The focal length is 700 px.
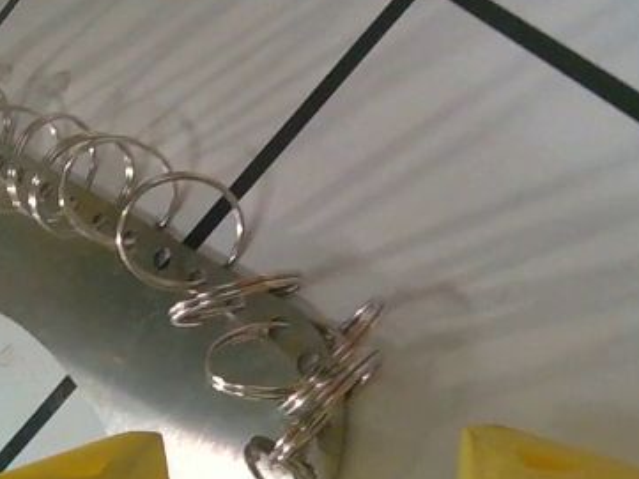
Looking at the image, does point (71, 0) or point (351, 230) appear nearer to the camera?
point (351, 230)

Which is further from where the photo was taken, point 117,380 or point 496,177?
point 117,380

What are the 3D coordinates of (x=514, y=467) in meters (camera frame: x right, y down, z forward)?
(0.021, 0.025, 0.078)

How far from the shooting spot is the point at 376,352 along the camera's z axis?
113 millimetres

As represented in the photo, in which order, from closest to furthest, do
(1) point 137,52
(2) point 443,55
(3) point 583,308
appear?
(3) point 583,308
(2) point 443,55
(1) point 137,52

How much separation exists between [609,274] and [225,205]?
69 mm

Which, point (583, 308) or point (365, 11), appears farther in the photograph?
point (365, 11)

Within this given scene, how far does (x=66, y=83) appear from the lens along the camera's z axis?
0.165 m

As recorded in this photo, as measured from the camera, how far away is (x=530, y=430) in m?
0.101

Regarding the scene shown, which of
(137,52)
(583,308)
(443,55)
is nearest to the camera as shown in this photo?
(583,308)

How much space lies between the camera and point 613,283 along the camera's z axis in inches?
3.96

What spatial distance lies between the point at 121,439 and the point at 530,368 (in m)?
0.058

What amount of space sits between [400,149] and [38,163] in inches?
3.50

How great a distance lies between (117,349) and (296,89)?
0.202 ft

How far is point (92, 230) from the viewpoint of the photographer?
0.142m

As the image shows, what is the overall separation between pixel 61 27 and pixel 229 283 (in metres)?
0.090

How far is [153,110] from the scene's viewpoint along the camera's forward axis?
0.492 ft

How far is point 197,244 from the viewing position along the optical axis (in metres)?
0.135

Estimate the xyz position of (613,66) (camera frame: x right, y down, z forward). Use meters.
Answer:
(0.045, -0.027, 0.108)

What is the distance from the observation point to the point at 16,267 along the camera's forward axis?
0.511 feet

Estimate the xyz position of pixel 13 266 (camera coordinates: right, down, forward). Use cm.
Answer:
(-7.0, 0.6, 15.6)

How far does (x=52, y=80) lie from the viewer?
168 mm

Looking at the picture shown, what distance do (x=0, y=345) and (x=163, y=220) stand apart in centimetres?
4.9
